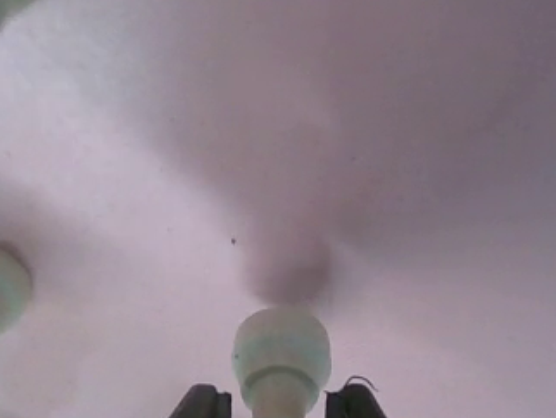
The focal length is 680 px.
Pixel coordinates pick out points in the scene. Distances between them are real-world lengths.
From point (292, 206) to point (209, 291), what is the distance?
0.92 inches

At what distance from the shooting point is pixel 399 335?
4.96 inches

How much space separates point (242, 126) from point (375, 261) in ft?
0.110

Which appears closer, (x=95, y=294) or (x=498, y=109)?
(x=498, y=109)

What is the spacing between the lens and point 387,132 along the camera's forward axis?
105mm

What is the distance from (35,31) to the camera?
0.098 metres

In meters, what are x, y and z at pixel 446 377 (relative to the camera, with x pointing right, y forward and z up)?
(0.032, 0.131, -0.032)

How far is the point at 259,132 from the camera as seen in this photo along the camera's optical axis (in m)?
0.105

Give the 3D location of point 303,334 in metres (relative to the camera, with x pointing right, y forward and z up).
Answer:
(0.004, 0.104, -0.019)

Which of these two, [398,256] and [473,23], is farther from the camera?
[398,256]

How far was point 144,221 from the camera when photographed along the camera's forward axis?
11.5cm

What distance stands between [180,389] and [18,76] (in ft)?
0.225

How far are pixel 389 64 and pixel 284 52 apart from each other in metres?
0.016

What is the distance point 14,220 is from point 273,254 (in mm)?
45

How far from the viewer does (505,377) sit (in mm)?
130

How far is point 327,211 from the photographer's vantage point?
0.369 feet

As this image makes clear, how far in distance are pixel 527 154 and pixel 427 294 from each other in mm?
31

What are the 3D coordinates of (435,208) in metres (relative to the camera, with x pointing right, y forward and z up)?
(0.026, 0.111, 0.000)

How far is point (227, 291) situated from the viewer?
0.122 meters

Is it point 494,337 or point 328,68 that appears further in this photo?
point 494,337

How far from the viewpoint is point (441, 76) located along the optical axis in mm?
99
